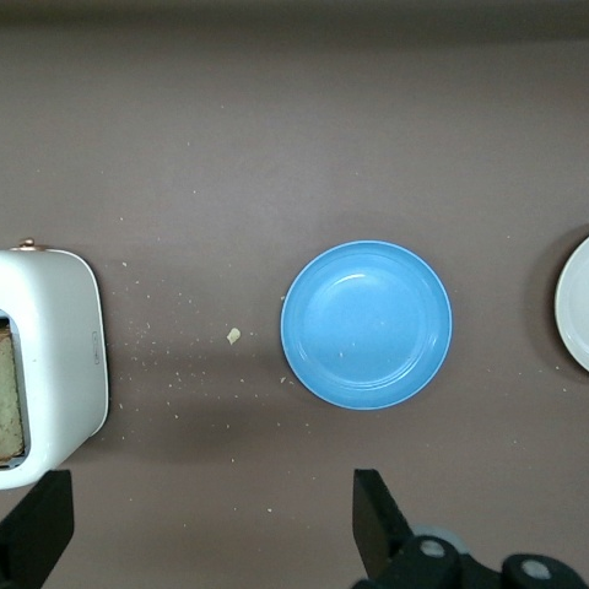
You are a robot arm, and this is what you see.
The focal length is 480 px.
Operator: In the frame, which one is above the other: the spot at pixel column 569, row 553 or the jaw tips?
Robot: the jaw tips
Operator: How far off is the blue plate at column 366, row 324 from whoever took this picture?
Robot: 56.8 cm
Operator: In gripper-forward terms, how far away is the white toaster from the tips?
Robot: 28.9 cm
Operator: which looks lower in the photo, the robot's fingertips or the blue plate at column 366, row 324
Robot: the robot's fingertips
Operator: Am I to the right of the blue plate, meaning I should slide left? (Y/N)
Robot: N
